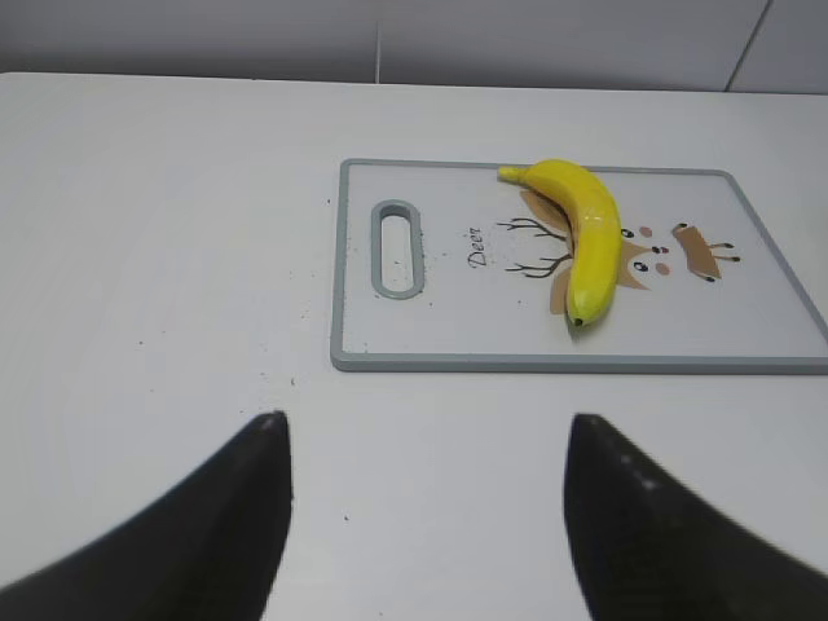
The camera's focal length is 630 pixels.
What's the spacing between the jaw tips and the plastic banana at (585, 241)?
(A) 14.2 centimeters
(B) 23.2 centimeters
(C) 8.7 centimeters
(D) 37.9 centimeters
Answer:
D
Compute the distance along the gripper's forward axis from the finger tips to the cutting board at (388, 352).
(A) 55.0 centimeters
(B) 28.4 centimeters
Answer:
B
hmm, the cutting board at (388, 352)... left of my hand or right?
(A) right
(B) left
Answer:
B
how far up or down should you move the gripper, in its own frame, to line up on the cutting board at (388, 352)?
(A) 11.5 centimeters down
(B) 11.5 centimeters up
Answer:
A
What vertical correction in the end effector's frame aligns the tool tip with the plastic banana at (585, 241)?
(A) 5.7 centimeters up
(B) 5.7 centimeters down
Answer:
B
